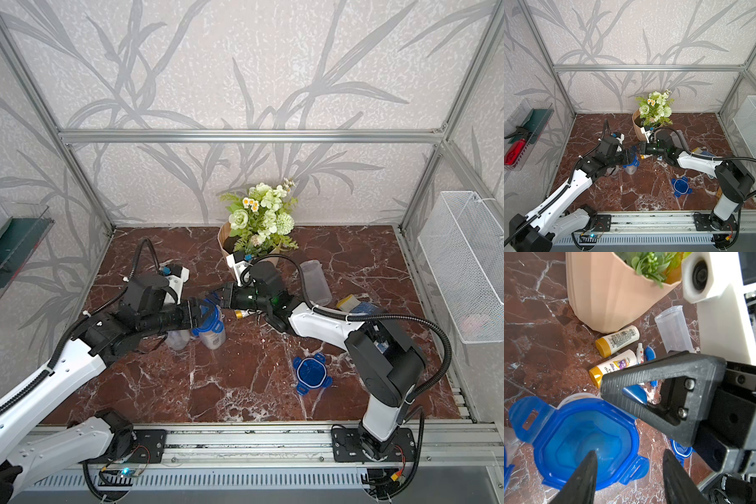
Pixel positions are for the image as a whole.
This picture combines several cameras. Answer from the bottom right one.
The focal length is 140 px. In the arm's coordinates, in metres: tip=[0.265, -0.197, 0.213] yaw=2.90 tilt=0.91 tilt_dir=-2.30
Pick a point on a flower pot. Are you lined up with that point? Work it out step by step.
Flower pot: pixel (610, 295)
Spot straight below the gripper: (609, 450)
Error right in the picture ≈ 0.009 m
Error up in the picture ≈ 0.197 m
Picture right, in the arm's axes = (cos(yaw), sin(yaw)) = (cos(2.90), sin(2.90)) = (-0.971, 0.239)
Picture up, in the arm's axes = (-sin(yaw), cos(yaw)) = (-0.239, -0.971)
Move = error right × picture right + error up × picture up = 0.009 × (-0.971, 0.239) + 0.197 × (-0.239, -0.971) = (-0.056, -0.189) m
Target = tip + move = (0.265, -0.197) + (-0.056, -0.189) = (0.209, -0.386) m
Distance to move = √((-0.056)² + (-0.189)²) = 0.197 m
Lined up (within 0.02 m)? 0.197 ≥ 0.02, so no
